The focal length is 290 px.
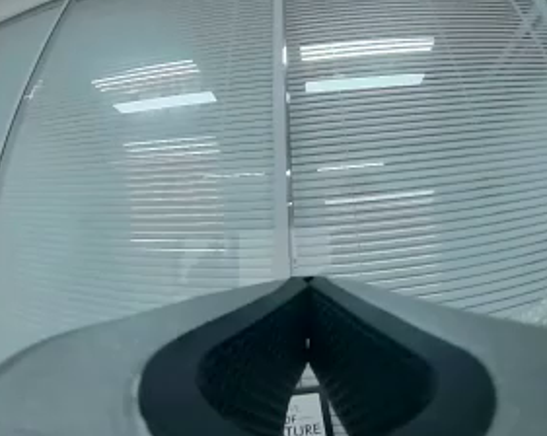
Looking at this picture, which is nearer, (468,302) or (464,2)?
(468,302)

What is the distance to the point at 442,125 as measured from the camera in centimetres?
71.4

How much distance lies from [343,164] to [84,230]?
776 millimetres

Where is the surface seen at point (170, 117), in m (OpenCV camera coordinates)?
(-0.329, -0.299, 0.868)

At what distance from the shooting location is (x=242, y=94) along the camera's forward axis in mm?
837

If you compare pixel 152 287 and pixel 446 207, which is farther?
pixel 152 287

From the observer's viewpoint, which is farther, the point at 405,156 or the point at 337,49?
the point at 337,49

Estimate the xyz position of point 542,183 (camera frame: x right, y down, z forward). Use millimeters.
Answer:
(744, -51, 627)

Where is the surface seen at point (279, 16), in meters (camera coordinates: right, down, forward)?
(0.003, -0.700, 0.871)

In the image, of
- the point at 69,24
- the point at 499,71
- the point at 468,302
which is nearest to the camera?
the point at 468,302

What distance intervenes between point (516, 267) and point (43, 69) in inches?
73.71

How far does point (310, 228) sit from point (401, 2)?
89.0 centimetres

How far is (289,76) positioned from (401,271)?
640 millimetres

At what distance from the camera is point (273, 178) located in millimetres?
766

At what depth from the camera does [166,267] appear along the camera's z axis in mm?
775

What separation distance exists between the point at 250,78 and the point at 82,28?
952 millimetres

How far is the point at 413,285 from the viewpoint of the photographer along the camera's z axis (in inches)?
26.06

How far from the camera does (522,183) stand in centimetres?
64.1

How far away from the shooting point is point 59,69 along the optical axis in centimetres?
102.9

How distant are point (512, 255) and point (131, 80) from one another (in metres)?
1.302

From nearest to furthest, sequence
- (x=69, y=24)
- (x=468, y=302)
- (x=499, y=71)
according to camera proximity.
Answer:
(x=468, y=302) < (x=499, y=71) < (x=69, y=24)

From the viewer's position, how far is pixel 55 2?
117.5 centimetres

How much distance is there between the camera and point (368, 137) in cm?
74.7
